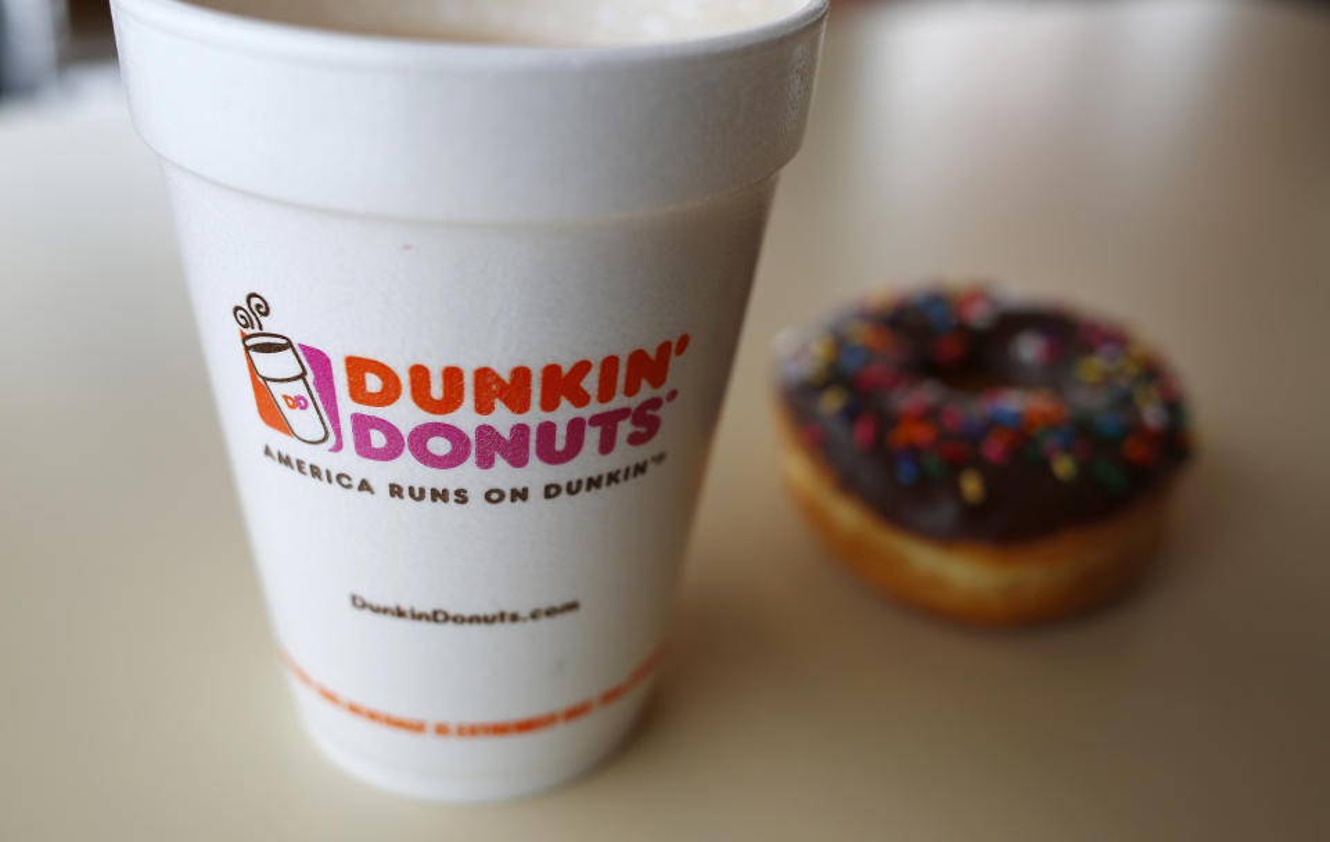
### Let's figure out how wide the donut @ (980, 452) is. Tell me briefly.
Best guess: 0.087 m.

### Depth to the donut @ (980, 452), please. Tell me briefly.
Maybe 0.405 m.

